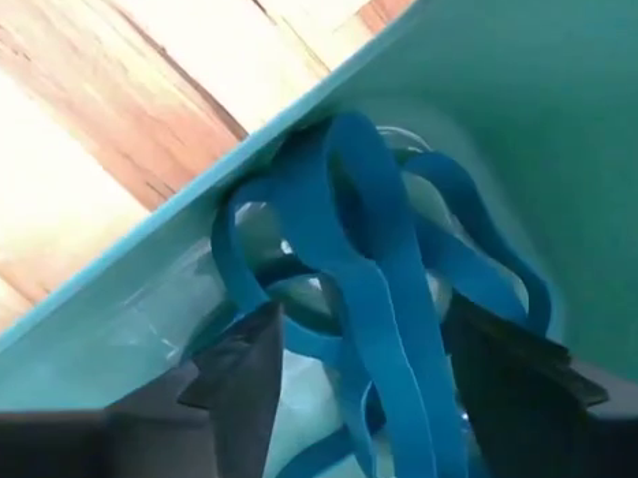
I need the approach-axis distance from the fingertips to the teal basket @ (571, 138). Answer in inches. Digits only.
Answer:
1.2
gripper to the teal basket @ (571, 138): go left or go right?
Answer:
right
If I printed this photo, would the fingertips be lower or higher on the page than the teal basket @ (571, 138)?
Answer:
lower
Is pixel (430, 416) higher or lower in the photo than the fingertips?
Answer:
lower
